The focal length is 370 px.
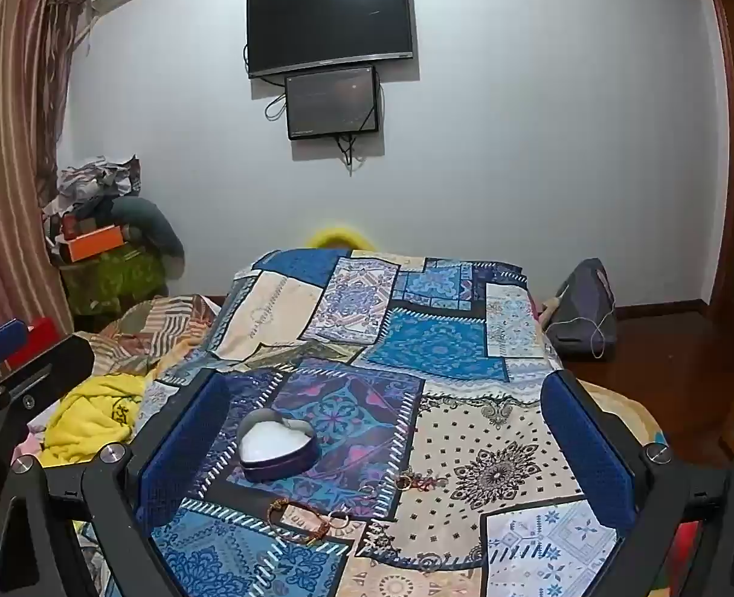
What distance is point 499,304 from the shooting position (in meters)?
0.862

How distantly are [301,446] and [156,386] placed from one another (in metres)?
0.367

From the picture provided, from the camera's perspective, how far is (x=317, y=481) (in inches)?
15.42

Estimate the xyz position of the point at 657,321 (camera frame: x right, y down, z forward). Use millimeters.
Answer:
(1606, 161, 1611)

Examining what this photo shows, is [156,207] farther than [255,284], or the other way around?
[156,207]

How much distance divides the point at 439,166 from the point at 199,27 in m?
1.411

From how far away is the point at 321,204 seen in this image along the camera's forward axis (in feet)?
5.470

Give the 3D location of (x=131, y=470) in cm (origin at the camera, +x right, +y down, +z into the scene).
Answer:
(-5.5, 4.2, 6.9)

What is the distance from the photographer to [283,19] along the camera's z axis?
4.146ft

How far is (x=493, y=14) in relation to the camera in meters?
1.205

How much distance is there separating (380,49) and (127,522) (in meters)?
1.633

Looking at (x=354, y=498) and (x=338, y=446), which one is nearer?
(x=354, y=498)

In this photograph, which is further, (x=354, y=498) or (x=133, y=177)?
(x=133, y=177)

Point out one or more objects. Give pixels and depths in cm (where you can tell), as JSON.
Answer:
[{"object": "beaded bracelet", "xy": [300, 520]}, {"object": "patchwork bedspread", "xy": [430, 336], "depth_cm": 79.4}, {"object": "reddish charm", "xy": [415, 482], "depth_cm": 39.4}, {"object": "grey bag", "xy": [584, 309], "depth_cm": 142.0}, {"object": "dark heart-shaped tin", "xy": [277, 446], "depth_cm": 41.3}]

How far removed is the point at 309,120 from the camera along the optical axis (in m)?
1.442

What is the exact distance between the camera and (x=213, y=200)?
1719 millimetres

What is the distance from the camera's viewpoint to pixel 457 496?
0.365 metres

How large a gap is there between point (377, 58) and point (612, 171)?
119.5cm
